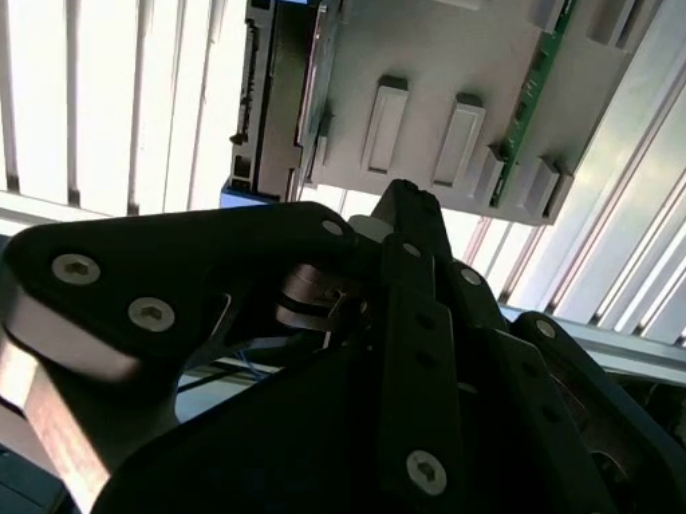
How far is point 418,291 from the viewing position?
0.349 ft

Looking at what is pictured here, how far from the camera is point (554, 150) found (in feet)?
1.08

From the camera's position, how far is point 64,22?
309 millimetres

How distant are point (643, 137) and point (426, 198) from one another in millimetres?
249

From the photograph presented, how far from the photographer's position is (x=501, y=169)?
315 millimetres

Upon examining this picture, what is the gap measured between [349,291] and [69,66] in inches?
11.52

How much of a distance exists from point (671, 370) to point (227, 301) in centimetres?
45.6

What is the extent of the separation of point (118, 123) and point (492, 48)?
234mm

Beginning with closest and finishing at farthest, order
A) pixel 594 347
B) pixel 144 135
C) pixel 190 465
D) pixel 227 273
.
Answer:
pixel 190 465
pixel 227 273
pixel 144 135
pixel 594 347

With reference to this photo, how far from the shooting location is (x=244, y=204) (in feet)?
0.63

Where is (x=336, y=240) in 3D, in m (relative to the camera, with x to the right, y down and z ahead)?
(-0.001, -0.003, 0.111)

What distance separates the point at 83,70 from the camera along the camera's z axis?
0.32m

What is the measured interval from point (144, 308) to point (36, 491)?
2.23 meters

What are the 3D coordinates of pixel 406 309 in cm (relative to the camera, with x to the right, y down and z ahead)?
(1.1, 0.9, 9.5)

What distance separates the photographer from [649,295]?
0.39m

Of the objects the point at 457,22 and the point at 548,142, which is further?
the point at 548,142

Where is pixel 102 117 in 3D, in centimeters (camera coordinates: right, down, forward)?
(-15.1, -8.8, 33.8)

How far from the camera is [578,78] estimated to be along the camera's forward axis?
0.997 feet

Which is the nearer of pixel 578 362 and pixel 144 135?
pixel 578 362

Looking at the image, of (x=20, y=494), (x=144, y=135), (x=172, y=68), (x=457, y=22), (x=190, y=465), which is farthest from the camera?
(x=20, y=494)

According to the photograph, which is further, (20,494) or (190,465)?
(20,494)

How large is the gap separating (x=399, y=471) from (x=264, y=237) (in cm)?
5.3

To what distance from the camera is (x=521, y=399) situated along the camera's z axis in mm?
84
